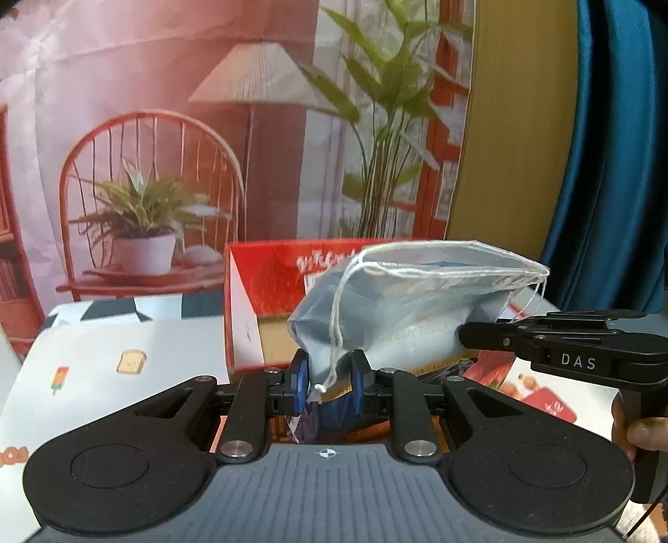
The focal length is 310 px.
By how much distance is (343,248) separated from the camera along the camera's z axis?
0.408 meters

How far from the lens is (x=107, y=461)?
0.149 ft

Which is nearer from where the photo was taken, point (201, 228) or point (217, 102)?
point (217, 102)

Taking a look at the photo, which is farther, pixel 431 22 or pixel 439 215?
pixel 439 215

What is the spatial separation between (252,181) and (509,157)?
581mm

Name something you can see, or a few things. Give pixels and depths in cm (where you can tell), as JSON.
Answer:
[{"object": "white tablecloth", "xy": [105, 355], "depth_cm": 32.9}, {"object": "pale blue drawstring pouch", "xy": [418, 300]}, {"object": "blue curtain", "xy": [618, 146]}, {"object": "open red strawberry box", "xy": [267, 267], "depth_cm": 39.0}]

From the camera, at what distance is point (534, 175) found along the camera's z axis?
58.7cm

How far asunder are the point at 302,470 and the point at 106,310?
51.3cm

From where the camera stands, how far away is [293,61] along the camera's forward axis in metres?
0.456

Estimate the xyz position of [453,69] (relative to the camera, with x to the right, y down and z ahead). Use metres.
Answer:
(0.277, -0.466, 0.531)

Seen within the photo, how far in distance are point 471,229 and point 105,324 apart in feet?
2.625

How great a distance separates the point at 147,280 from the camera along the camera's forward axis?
0.568 meters

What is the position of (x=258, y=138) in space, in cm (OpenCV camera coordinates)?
(-12.7, -25.7, 51.3)

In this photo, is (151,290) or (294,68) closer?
(294,68)

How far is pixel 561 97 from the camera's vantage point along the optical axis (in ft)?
1.556

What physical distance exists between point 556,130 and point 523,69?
16.4 centimetres

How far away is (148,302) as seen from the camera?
454 millimetres

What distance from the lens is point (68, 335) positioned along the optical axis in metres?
0.342
